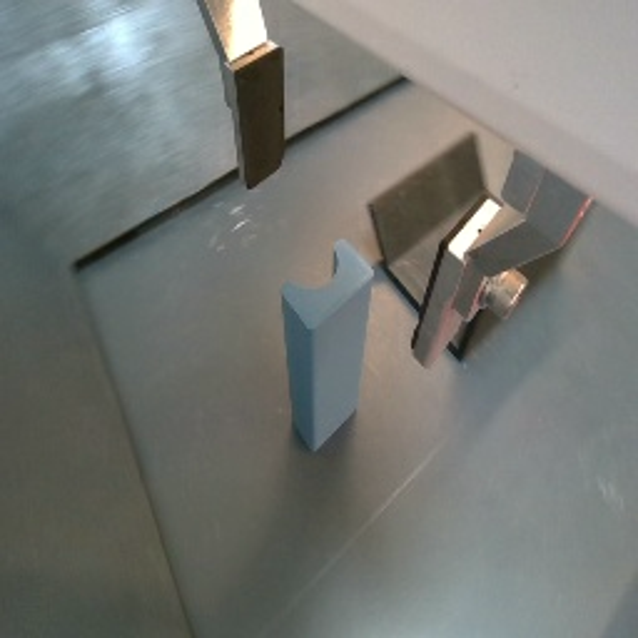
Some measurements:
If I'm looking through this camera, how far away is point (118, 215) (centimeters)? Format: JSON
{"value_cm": 32.0}
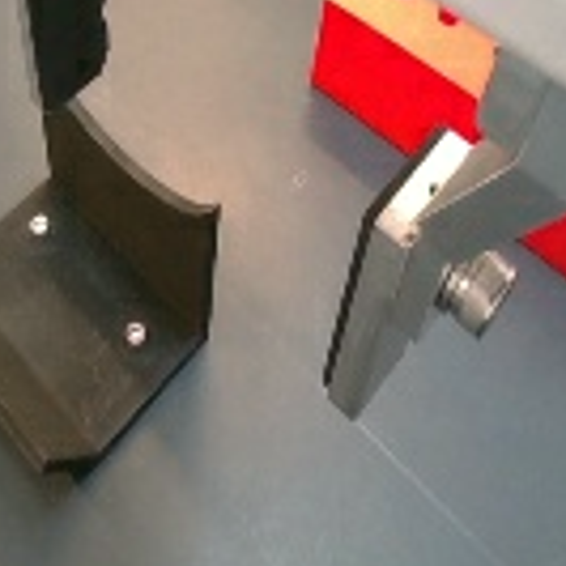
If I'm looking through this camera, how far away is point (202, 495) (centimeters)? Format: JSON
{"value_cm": 30.2}
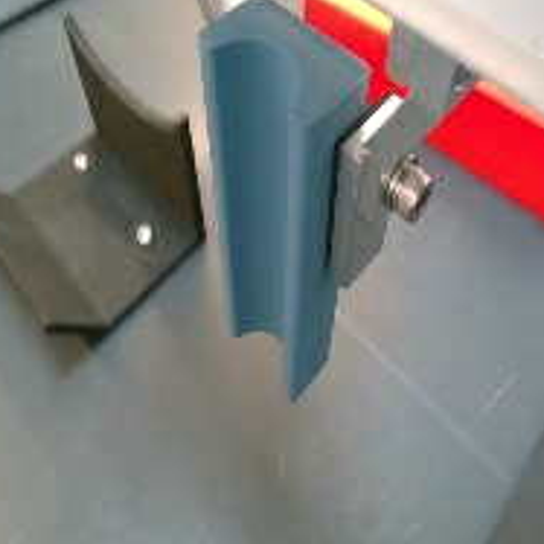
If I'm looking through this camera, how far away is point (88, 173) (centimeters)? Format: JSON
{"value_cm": 32.6}
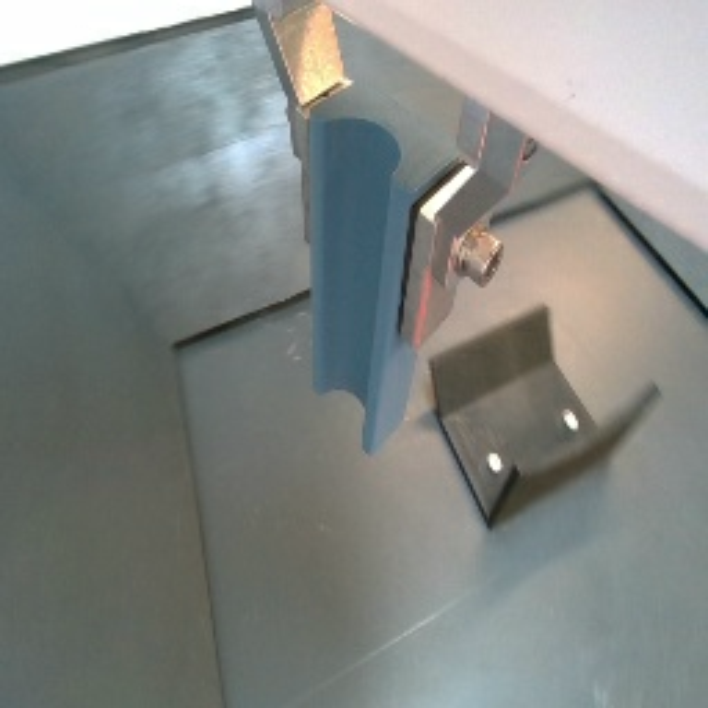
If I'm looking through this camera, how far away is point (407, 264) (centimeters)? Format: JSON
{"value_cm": 11.8}
